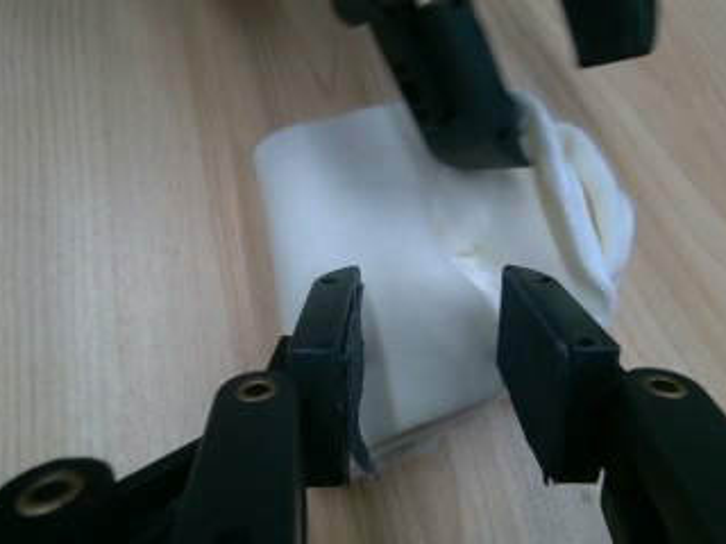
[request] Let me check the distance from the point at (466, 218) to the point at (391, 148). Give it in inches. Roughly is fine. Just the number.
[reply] 1
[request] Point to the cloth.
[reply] (366, 216)
